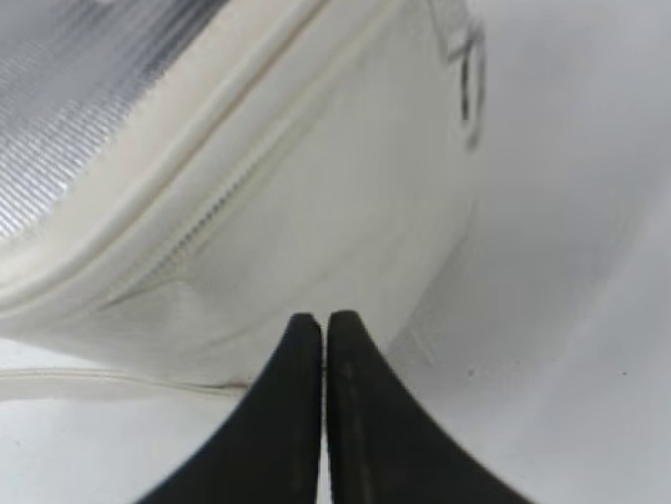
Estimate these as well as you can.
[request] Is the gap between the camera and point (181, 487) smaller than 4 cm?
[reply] no
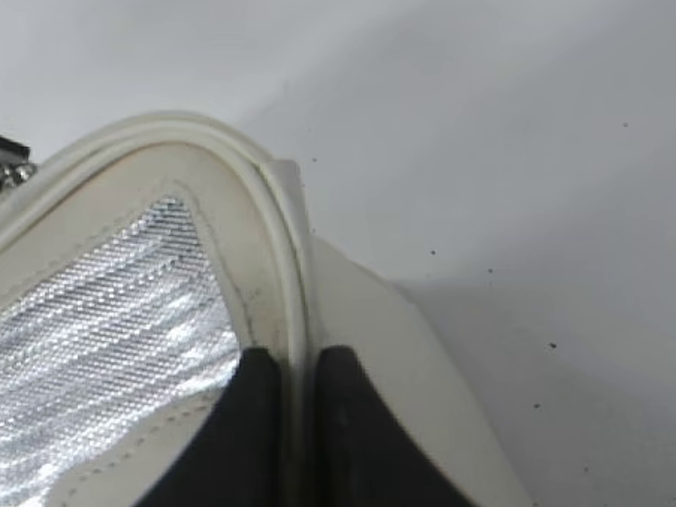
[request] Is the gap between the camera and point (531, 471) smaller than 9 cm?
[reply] no
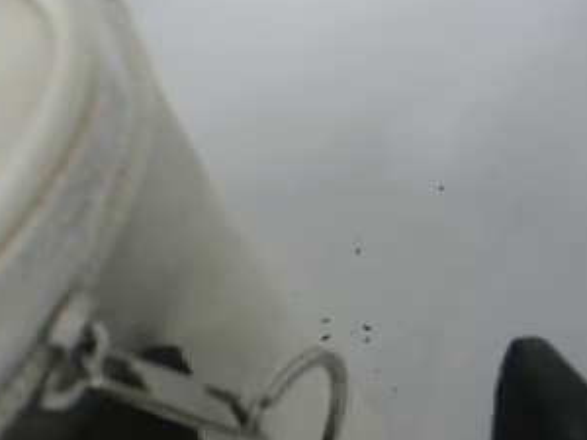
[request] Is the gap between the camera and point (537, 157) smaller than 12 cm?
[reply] no
